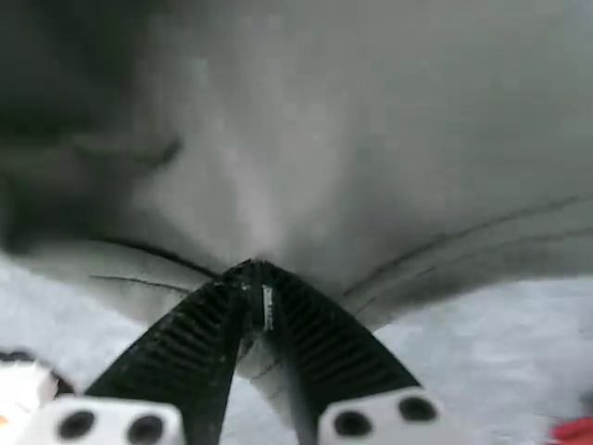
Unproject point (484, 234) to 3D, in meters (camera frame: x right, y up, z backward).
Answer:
(0.058, -0.005, -0.127)

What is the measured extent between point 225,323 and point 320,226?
0.050m

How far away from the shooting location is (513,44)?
0.097m

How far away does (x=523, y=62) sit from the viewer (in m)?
0.099

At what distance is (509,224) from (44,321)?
0.684 ft

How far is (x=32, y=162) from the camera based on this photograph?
0.147 m

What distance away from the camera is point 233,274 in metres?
0.125

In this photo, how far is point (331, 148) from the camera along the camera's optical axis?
12.3 cm

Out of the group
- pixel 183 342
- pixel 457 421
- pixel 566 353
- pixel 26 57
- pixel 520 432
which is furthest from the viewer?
pixel 520 432

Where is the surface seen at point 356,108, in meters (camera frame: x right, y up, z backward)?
(0.018, 0.029, -0.114)

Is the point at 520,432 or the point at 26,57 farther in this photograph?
the point at 520,432

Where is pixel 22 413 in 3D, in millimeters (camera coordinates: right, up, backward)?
(-150, -109, -234)

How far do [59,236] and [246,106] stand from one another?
98 mm

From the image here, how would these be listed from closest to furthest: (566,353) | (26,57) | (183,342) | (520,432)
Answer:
(183,342) < (26,57) < (566,353) < (520,432)

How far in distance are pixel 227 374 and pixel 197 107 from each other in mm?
74

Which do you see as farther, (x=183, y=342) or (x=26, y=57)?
(x=26, y=57)

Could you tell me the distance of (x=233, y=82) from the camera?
0.380 ft

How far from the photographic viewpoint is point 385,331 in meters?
0.158

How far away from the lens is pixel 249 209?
0.463 feet

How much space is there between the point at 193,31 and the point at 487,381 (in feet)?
0.528

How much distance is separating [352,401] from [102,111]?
4.26 inches

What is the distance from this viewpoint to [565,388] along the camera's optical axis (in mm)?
157

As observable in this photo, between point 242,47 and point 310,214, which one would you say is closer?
point 242,47
